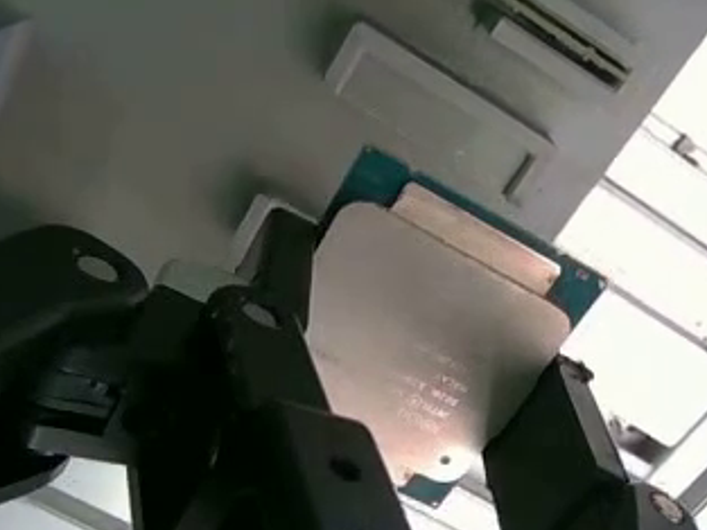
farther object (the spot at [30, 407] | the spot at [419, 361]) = The spot at [419, 361]
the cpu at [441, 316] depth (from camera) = 139 mm
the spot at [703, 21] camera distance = 219 mm
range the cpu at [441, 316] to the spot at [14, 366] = 68 mm
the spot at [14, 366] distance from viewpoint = 92 mm
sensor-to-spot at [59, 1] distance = 221 mm
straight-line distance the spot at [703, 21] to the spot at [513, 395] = 123 mm
